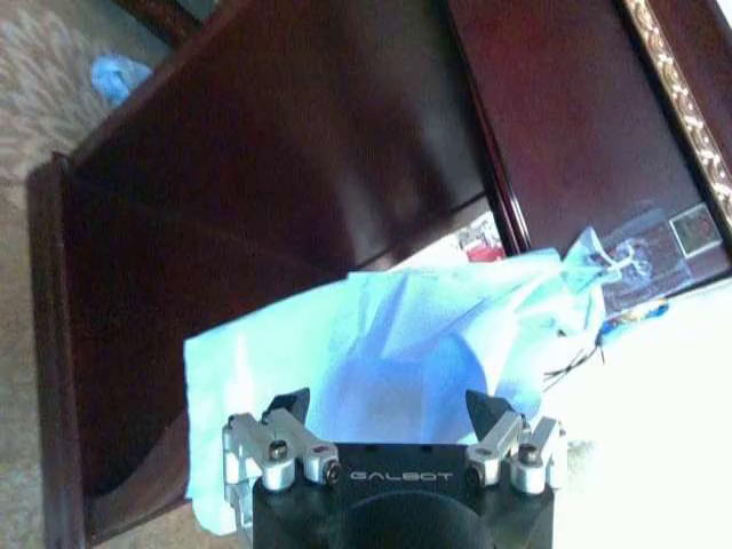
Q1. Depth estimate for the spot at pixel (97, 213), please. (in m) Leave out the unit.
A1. 0.599

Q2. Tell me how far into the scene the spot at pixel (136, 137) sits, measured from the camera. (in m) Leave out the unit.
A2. 0.566

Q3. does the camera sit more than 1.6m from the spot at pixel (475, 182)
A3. no

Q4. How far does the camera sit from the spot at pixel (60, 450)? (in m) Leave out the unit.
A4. 0.488

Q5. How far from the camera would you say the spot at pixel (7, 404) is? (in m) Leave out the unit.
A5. 0.488

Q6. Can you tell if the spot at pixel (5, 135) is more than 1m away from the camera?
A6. no

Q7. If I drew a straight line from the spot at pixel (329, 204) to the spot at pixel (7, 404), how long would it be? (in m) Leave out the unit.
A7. 0.631

